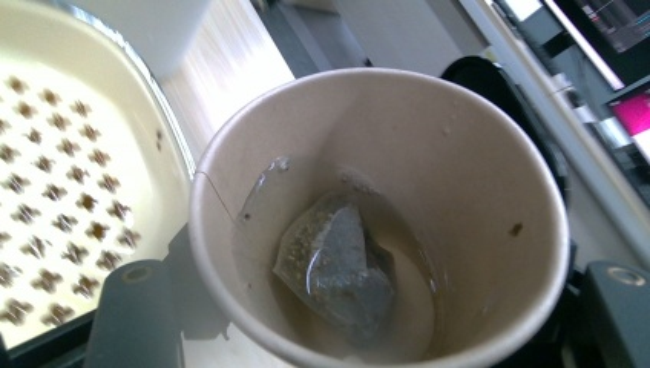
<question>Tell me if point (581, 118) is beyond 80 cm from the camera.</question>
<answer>Yes.</answer>
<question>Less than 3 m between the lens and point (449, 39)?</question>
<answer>Yes.</answer>
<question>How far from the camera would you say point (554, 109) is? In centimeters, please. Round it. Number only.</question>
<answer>113</answer>
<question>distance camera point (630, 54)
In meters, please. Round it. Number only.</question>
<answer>1.18</answer>
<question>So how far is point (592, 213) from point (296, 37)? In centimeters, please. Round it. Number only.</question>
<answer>148</answer>
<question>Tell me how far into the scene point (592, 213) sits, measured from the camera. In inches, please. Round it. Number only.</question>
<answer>45</answer>
